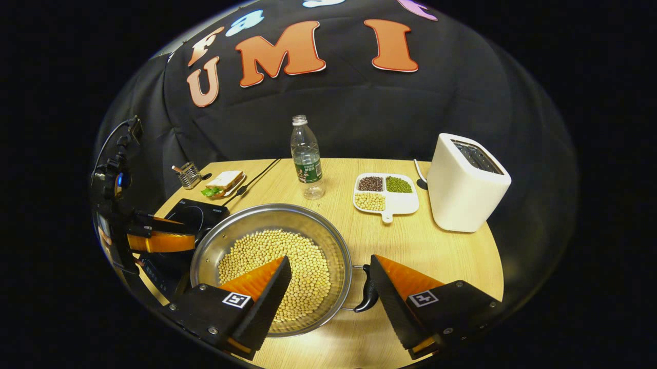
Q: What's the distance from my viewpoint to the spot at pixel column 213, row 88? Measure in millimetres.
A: 459
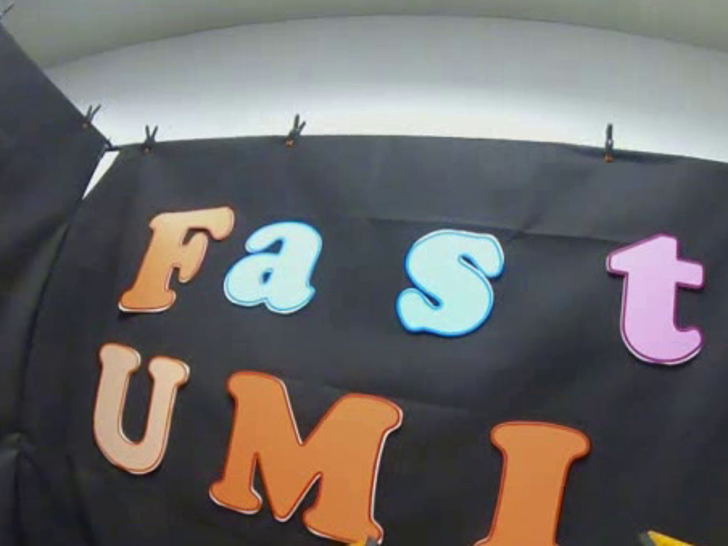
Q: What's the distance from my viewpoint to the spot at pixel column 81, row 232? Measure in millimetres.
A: 1361
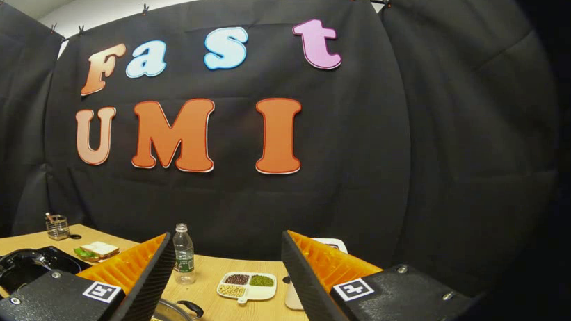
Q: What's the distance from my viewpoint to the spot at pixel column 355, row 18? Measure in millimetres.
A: 800
